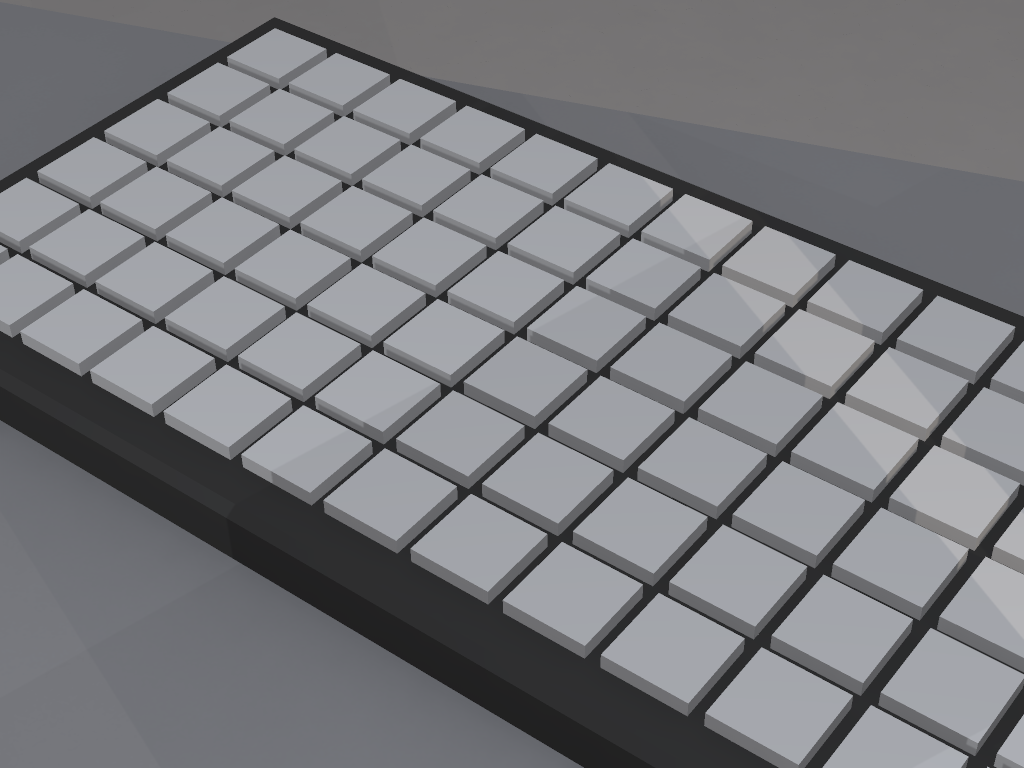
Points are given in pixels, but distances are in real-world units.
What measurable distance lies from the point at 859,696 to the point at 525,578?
5.5 centimetres

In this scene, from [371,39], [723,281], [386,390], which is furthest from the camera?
[371,39]

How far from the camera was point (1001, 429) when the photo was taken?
1.047 feet

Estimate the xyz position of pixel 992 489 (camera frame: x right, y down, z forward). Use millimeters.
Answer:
(81, 18, 308)

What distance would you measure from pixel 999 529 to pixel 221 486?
0.432 feet

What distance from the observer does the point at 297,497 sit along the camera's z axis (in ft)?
1.03

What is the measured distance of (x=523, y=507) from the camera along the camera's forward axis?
30.7cm

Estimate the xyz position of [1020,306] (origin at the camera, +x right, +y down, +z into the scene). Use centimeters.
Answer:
(10.3, -1.6, 37.2)

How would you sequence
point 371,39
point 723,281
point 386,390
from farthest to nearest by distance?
point 371,39, point 723,281, point 386,390

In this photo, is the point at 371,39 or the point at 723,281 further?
the point at 371,39

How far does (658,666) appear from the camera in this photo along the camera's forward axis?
280 mm

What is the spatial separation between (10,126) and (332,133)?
3.40 inches

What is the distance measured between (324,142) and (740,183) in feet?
0.30

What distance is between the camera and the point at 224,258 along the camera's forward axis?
360 millimetres

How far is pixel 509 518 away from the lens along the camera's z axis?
0.30 metres

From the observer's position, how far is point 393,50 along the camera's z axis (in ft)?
7.10

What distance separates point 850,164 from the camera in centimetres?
41.2

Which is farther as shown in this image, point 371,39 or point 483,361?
point 371,39

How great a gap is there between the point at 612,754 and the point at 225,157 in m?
0.17

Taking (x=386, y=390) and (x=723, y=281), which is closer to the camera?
(x=386, y=390)

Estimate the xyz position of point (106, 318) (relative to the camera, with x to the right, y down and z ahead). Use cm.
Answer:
(-7.7, -1.2, 34.6)

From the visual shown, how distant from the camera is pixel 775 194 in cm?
40.3

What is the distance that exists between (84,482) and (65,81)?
0.14 m
